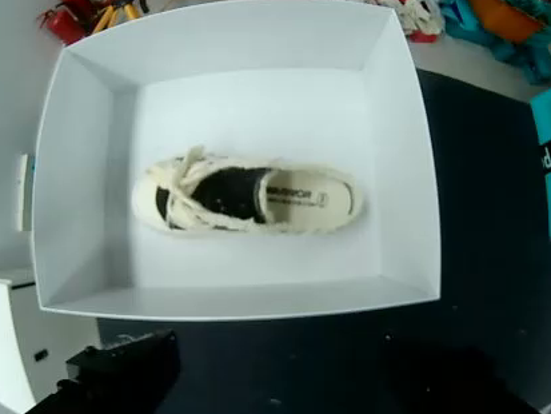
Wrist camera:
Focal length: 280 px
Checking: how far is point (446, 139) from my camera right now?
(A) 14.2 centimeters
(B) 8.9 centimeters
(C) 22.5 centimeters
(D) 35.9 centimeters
(D)

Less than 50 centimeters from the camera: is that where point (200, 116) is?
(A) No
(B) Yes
(B)

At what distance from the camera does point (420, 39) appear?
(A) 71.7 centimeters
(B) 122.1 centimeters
(B)

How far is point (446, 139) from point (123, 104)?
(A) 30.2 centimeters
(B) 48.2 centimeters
(B)

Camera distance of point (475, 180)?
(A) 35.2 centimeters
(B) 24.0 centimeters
(A)

